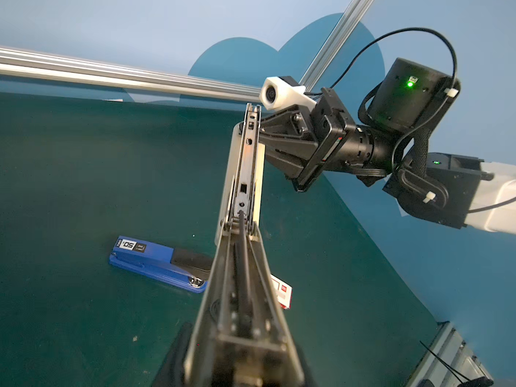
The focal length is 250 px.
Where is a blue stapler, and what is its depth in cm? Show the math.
Pixel: (176, 266)
Edges: (155, 279), (165, 246)
Size in pixels = √((165 − 155)² + (279 − 246)²) = 34 px
Actual size ≈ 5.1 cm
Depth = focal length × actual size / size in pixels = 250 × 5.1 / 34 = 37.5 cm
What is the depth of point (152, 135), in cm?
53.2
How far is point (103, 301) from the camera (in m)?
0.324
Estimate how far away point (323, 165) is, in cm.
25.1
